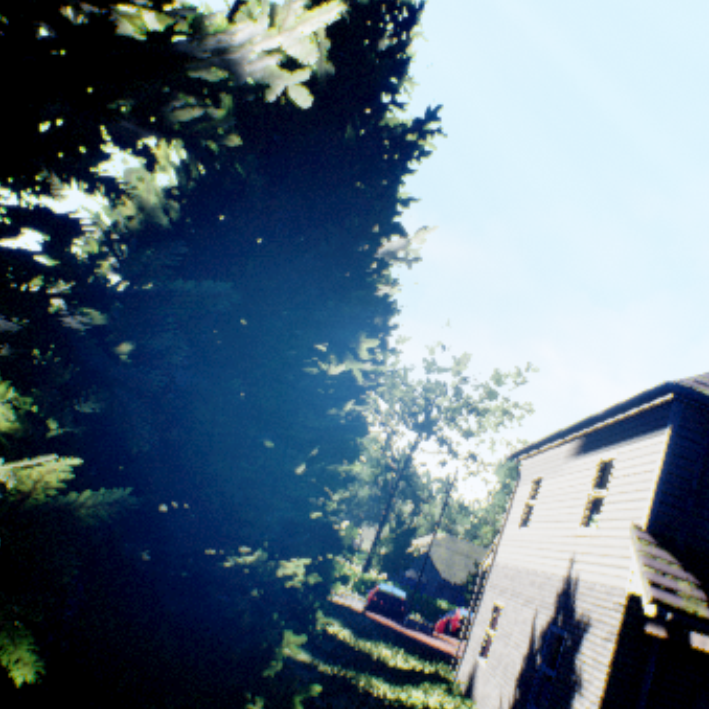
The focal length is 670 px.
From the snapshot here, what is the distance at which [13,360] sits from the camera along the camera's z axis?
1729mm

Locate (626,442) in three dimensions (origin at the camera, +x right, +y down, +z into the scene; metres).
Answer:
(5.30, 1.71, 12.42)

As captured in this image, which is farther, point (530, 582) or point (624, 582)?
point (530, 582)

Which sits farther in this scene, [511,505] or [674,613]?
[511,505]

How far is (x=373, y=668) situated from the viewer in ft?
59.3

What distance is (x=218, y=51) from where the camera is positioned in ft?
6.84

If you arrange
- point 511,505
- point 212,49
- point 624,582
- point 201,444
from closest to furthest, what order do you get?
point 212,49
point 201,444
point 624,582
point 511,505

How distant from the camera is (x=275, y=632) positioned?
5396mm

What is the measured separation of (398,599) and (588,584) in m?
21.3

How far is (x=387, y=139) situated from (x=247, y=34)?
6.02 metres

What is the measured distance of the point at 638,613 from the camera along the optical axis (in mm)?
9948

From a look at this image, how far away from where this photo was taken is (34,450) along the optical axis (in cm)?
613

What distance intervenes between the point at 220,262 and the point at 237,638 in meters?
3.42

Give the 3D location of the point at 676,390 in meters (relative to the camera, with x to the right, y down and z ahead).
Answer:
(5.30, 0.59, 10.42)

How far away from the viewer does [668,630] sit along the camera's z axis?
353 inches

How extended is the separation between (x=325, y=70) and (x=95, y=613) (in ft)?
17.3

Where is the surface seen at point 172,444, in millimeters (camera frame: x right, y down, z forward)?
(-1537, 783, 6019)

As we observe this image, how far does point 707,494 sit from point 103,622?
930cm

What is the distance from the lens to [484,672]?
16183 mm

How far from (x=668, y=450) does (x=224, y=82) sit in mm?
10306

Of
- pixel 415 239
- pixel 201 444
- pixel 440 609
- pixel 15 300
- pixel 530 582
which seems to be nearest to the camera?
pixel 15 300

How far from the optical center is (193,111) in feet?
7.92

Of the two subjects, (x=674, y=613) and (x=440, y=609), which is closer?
(x=674, y=613)
